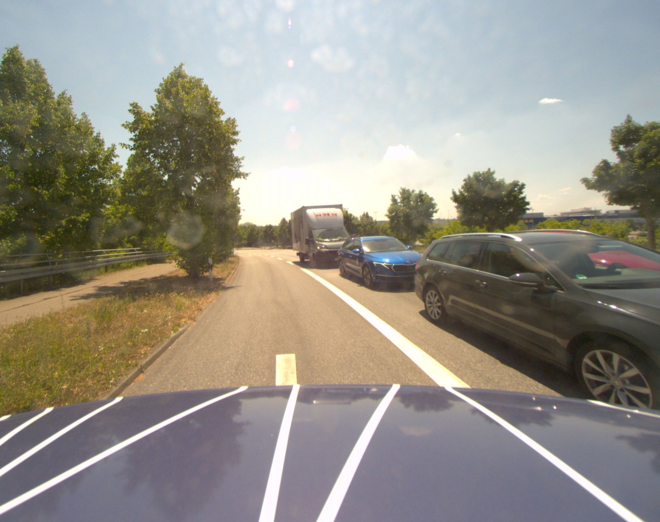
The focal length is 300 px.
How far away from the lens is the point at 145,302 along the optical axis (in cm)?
750

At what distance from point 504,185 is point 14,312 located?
37.1 metres

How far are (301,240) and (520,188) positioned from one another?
2755cm

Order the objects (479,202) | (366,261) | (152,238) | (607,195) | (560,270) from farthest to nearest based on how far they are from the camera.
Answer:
(479,202) → (607,195) → (152,238) → (366,261) → (560,270)

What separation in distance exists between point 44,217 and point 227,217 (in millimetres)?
13182

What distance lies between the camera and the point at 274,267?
1741 cm

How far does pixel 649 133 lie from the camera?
64.5 ft

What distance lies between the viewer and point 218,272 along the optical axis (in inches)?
549

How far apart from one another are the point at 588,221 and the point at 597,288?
48440 millimetres

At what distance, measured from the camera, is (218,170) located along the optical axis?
10.9 meters

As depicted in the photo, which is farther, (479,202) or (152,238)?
(479,202)

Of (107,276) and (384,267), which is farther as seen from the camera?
(107,276)

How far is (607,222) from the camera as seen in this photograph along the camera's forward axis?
4022 centimetres

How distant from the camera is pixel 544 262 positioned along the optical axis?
11.7 ft

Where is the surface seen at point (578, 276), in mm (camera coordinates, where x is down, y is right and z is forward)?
(174, 3094, 4170)

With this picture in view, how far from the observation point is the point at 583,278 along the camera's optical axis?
424 cm

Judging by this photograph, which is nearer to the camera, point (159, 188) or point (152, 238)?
point (159, 188)

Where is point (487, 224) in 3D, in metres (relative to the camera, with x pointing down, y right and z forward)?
(-4.49, 18.21, 37.06)

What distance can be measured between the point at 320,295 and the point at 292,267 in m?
8.44

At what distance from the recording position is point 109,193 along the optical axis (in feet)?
35.7

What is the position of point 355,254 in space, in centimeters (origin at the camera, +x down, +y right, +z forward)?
(-22, 73, 943)

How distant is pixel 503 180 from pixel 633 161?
1266cm

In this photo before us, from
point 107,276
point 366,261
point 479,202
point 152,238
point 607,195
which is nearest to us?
point 366,261
